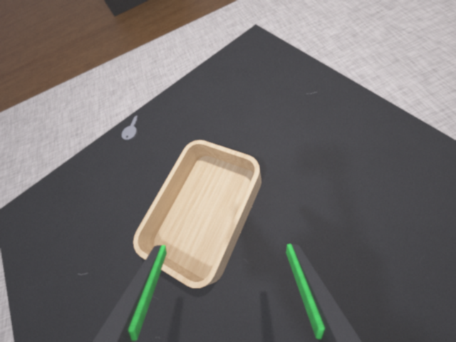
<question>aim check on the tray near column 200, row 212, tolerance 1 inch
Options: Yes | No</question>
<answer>No</answer>
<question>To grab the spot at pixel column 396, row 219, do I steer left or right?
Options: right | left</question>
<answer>right</answer>
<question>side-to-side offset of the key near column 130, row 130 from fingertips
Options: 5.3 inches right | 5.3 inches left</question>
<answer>5.3 inches left</answer>
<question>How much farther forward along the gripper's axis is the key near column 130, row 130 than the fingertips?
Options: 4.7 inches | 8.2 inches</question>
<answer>8.2 inches</answer>
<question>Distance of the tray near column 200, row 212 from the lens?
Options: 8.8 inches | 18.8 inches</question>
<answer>8.8 inches</answer>
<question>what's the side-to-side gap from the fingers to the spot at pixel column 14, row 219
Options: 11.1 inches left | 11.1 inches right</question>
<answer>11.1 inches left</answer>
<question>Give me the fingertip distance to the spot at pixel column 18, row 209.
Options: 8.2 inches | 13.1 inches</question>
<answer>13.1 inches</answer>
